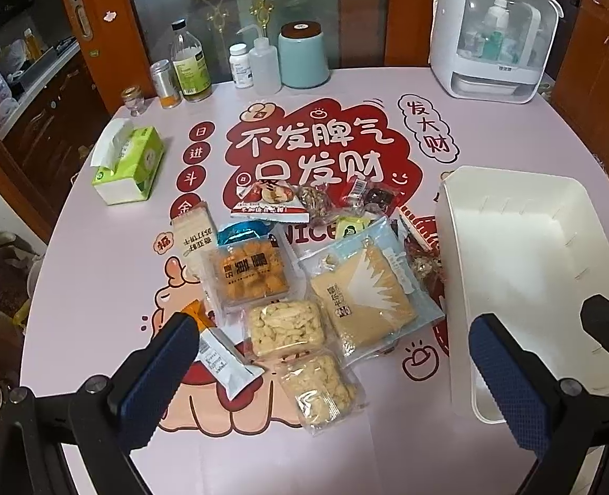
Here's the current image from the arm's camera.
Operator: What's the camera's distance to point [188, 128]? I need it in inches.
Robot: 24.3 inches or so.
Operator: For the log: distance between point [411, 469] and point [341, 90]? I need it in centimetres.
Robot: That's roughly 69.2 centimetres.
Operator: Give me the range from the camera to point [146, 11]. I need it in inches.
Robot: About 21.5 inches.
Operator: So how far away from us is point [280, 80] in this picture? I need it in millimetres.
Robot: About 653 millimetres.
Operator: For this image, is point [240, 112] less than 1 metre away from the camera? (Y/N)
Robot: Y
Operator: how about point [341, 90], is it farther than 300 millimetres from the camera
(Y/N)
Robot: Y
